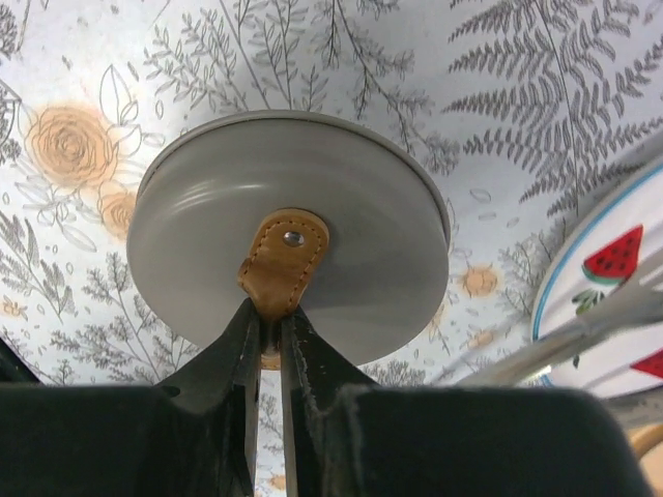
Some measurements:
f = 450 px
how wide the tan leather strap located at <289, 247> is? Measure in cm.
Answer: 1.9 centimetres
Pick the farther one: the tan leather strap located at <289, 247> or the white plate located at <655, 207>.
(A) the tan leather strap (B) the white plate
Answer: B
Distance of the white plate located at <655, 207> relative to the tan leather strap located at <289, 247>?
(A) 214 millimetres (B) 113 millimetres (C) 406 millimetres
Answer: A
